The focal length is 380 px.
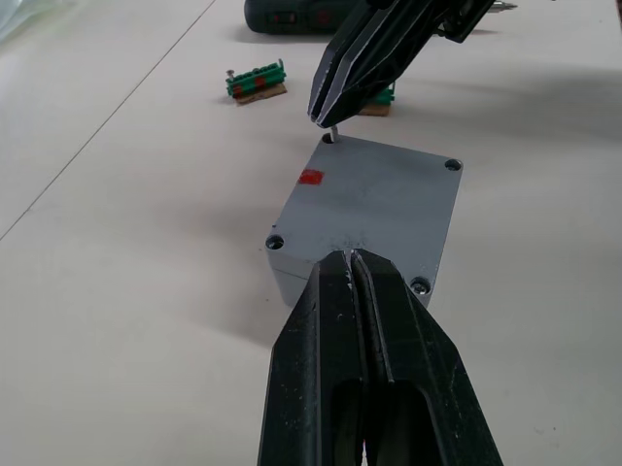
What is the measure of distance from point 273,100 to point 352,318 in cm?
27.7

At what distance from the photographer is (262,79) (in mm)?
309

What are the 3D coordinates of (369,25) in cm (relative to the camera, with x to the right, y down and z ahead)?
(2.5, -8.8, 16.2)

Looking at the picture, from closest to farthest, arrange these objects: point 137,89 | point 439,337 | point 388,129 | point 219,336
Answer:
point 439,337, point 219,336, point 388,129, point 137,89

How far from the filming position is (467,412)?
0.184 feet

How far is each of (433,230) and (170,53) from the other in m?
0.33

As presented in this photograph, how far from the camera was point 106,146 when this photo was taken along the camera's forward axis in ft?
0.98

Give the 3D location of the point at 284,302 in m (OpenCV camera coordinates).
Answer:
(-0.014, 0.038, 0.209)

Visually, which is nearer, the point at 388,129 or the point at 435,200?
the point at 435,200

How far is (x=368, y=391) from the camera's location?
0.197ft

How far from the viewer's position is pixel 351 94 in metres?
0.17

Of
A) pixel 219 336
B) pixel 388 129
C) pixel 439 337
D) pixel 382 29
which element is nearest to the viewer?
pixel 439 337

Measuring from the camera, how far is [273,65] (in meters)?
0.31

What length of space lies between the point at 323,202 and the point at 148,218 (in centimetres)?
13.8

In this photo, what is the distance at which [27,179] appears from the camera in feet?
0.94

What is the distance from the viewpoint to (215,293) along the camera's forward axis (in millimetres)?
217

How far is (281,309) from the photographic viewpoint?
20.8 centimetres

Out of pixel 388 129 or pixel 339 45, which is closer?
pixel 339 45

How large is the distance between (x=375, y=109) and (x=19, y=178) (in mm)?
275

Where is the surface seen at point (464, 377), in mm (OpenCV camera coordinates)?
(24, 23, 60)

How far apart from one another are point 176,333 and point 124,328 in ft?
0.10

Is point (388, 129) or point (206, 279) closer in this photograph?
point (206, 279)

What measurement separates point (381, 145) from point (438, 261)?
6.6 centimetres
